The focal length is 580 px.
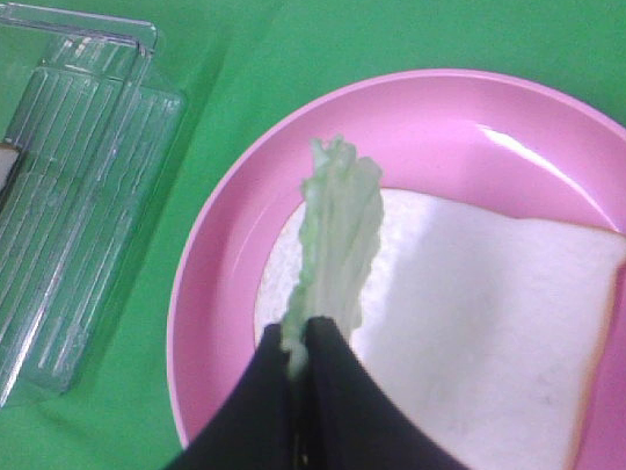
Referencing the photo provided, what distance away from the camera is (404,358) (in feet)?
0.72

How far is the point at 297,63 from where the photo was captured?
304 millimetres

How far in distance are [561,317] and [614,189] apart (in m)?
0.06

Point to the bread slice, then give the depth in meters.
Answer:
(488,339), 0.213 meters

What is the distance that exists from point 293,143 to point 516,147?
3.78 inches

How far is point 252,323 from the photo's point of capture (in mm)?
261

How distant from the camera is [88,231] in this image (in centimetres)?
31.2

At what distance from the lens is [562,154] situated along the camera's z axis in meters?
0.24

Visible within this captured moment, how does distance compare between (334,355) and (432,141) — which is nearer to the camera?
(334,355)

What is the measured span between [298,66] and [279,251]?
0.11 meters

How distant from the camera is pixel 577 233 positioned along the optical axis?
218 mm

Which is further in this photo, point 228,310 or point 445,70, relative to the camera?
point 228,310

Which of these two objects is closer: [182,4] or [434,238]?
[434,238]

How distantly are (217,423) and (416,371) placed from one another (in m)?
0.15

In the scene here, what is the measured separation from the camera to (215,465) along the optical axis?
0.07 meters

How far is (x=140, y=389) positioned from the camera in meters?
0.28

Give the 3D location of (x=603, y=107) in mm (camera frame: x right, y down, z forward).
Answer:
(122, -54, 250)

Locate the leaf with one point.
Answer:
(339, 235)

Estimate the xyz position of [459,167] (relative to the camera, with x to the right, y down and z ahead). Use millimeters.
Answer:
(64, -29, 255)
